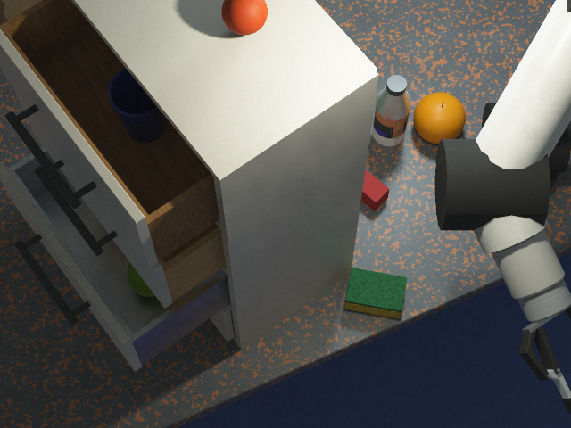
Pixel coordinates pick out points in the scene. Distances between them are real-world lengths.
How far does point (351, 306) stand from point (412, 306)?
3.84 inches

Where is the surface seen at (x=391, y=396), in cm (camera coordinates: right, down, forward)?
(21.9, 37.8, 234.4)

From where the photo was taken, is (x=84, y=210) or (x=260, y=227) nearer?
(x=260, y=227)

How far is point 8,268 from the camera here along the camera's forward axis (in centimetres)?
176.2

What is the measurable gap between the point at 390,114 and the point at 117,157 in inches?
21.41

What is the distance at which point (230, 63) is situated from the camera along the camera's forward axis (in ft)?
4.022

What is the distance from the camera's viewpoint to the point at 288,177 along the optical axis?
128.5cm

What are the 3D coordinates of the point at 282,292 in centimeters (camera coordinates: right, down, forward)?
(-0.4, 11.1, 161.0)

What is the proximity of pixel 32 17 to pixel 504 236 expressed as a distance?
0.600m

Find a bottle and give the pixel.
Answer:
(391, 114)

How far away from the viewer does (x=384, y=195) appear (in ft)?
5.856

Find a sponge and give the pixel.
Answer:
[376,292]

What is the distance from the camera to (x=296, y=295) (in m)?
1.670

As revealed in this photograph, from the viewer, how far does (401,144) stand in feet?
6.064

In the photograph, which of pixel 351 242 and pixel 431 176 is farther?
pixel 431 176

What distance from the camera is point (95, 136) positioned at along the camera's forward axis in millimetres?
1349

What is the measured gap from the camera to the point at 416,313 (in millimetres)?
1731

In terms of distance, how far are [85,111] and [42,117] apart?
2.87 inches

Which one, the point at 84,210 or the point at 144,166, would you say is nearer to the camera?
the point at 144,166
